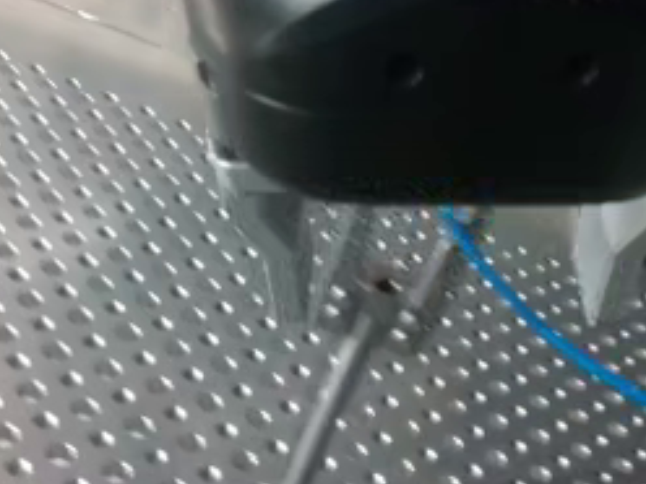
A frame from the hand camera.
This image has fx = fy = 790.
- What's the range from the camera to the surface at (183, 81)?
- 0.473 metres
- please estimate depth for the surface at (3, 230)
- 0.350 metres
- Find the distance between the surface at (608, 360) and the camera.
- 0.392 metres
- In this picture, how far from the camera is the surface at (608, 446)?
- 0.348 metres
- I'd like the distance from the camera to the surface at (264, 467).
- 0.297 metres
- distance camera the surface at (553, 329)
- 0.397 metres
